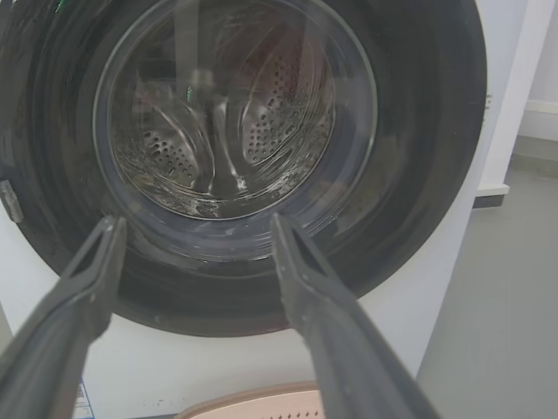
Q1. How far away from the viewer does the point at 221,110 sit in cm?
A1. 43.3 cm

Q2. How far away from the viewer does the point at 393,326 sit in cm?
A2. 59.7 cm

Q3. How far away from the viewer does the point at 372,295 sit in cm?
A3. 55.6 cm

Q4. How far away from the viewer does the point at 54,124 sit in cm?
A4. 32.9 cm

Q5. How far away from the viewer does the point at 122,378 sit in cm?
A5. 52.2 cm

